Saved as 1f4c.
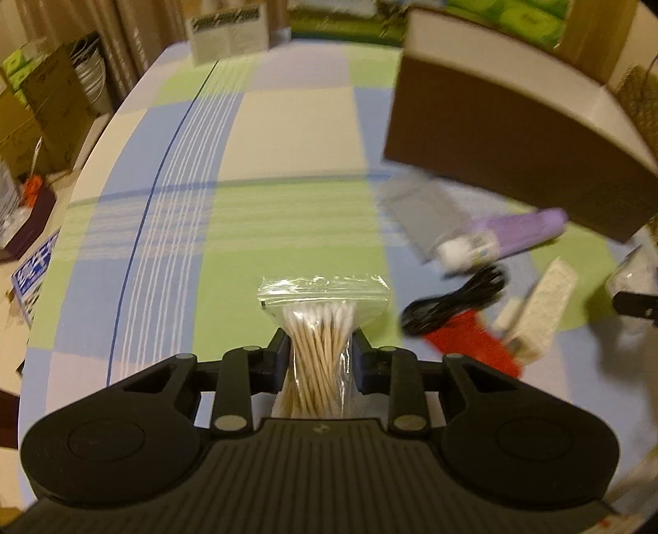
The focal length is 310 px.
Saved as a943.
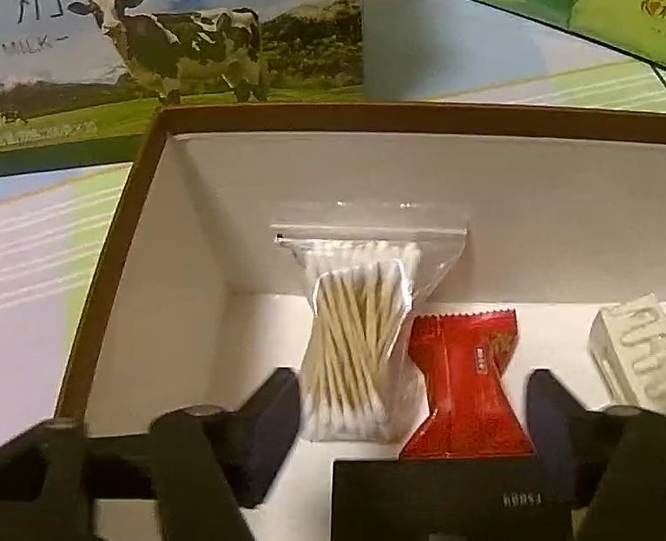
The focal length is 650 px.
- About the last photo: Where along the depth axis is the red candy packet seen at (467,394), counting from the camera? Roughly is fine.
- It's about 24 centimeters away.
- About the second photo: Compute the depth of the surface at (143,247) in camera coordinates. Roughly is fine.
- It's about 20 centimeters away.
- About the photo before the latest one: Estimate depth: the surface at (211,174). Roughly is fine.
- The surface at (211,174) sits about 28 centimeters away.
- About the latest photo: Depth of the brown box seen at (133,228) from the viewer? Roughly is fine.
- 19 centimeters, roughly.
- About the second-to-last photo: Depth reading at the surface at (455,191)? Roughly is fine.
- That's 28 centimeters.
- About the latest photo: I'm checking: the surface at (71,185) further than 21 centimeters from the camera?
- yes
